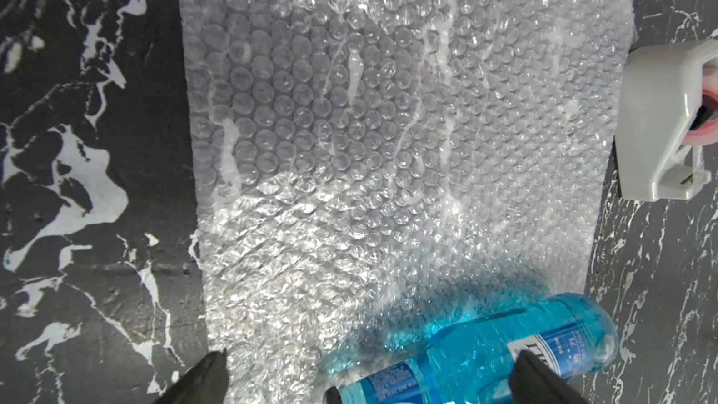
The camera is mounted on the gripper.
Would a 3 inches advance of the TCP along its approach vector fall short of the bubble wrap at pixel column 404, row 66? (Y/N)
Y
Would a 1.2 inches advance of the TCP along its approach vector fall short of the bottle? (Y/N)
Y
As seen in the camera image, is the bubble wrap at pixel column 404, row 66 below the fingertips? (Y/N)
N
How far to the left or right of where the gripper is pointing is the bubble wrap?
0.7 inches right
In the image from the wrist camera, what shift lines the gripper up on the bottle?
1.9 inches right, then 3.2 inches down
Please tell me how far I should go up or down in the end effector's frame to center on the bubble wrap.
2.8 inches up
